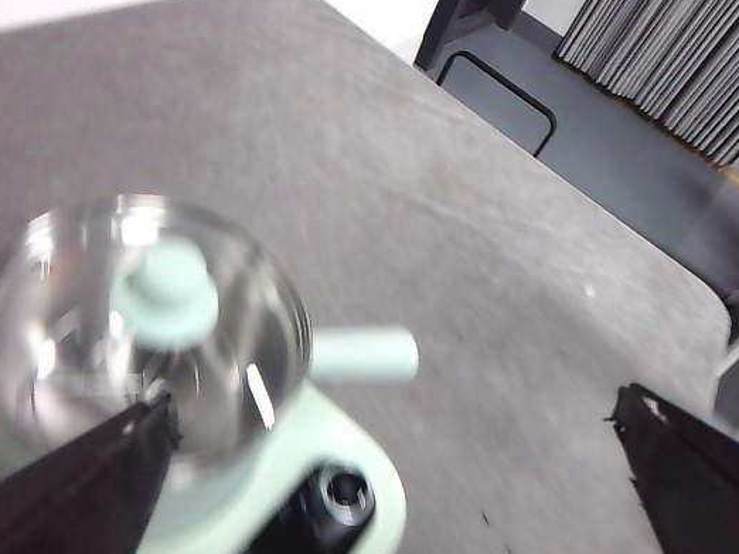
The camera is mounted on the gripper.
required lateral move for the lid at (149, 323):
left
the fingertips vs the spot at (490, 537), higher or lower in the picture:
higher
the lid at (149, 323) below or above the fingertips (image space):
above
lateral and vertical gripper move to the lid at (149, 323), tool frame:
left 0.12 m and down 0.06 m
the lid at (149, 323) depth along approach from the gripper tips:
0.16 m
